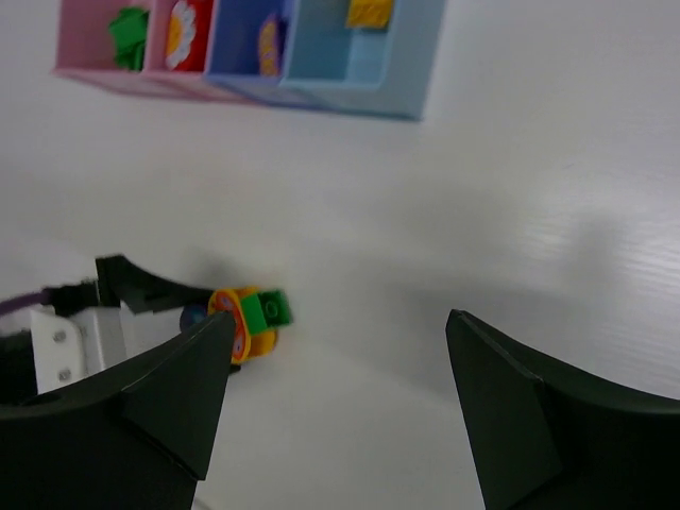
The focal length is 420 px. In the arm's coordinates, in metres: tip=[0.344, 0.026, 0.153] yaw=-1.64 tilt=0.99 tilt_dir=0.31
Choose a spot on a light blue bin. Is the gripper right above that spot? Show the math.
Light blue bin: at (359, 71)
Spot straight below the gripper: (456, 297)
Offset right in the picture ≈ -0.069 m
Offset up in the picture ≈ 0.172 m
Picture right, in the arm's axes = (cos(yaw), sin(yaw)) = (cos(-1.64), sin(-1.64)) = (-0.069, -0.998)
Picture up, in the arm's axes = (-sin(yaw), cos(yaw)) = (0.998, -0.069)
Move = offset right × picture right + offset up × picture up = -0.069 × (-0.069, -0.998) + 0.172 × (0.998, -0.069) = (0.176, 0.057) m
Target = tip + move = (0.344, 0.026) + (0.176, 0.057) = (0.520, 0.083) m
Distance to move = √(0.176² + 0.057²) = 0.185 m
Lined up (within 0.02 m)? 0.185 ≥ 0.02, so no
